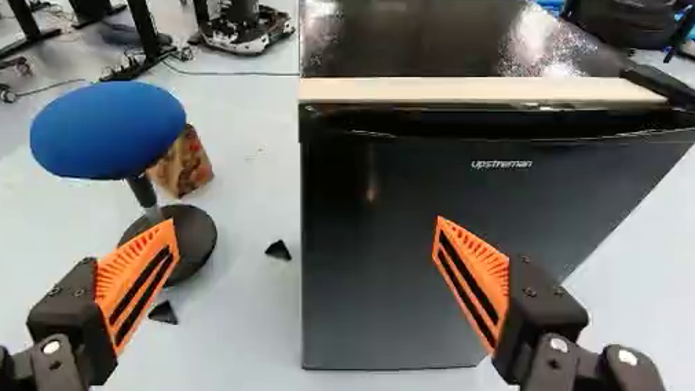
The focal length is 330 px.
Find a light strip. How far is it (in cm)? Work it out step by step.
Position in the image: (482, 88)
Edge pixels: (299, 92), (651, 90)
Apparent span = sqrt((651 - 299)^2 + (92 - 90)^2) = 352 px
Actual span ≈ 41.3 cm
Depth = focal length * actual span / apparent span = 330 * 41.3 / 352 = 38.7 cm
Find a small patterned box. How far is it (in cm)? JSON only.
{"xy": [182, 165], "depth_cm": 119.9}
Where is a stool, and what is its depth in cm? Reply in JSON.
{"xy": [106, 131], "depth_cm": 64.1}
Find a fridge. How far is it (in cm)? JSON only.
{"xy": [379, 254], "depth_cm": 49.0}
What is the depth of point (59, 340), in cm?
10.3
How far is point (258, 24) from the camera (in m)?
2.28
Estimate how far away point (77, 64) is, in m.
2.21
